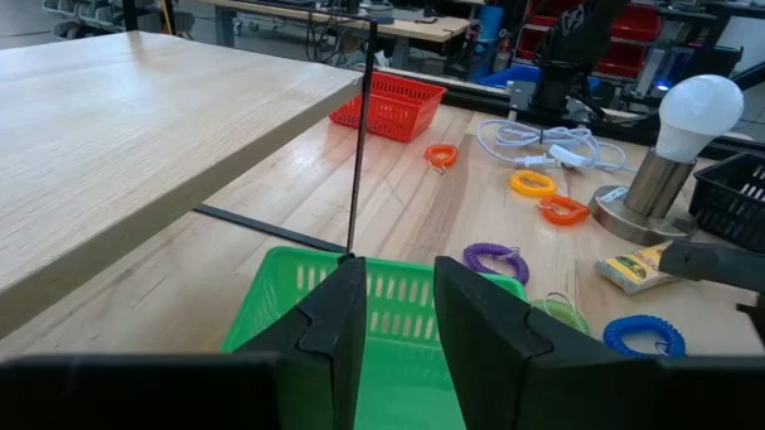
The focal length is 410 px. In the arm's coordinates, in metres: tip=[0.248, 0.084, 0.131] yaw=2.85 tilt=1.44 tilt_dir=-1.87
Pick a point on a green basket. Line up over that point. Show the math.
Green basket: pixel (398, 342)
Where the gripper would land: below the picture
Gap right in the picture ≈ 0.020 m
Gap up in the picture ≈ 0.109 m
Picture right, in the arm's axes = (cos(yaw), sin(yaw)) = (cos(2.85), sin(2.85)) = (-0.958, 0.287)
Picture up, in the arm's axes = (-sin(yaw), cos(yaw)) = (-0.287, -0.958)
Move = gap right · picture right + gap up · picture up = 0.020 · (-0.958, 0.287) + 0.109 · (-0.287, -0.958) = (-0.050, -0.099) m
Target = tip + move = (0.248, 0.084) + (-0.050, -0.099) = (0.198, -0.015) m
Distance to move = √((-0.050)² + (-0.099)²) = 0.111 m
Lined up to begin with (within 0.02 m)? 0.111 ≥ 0.02, so no
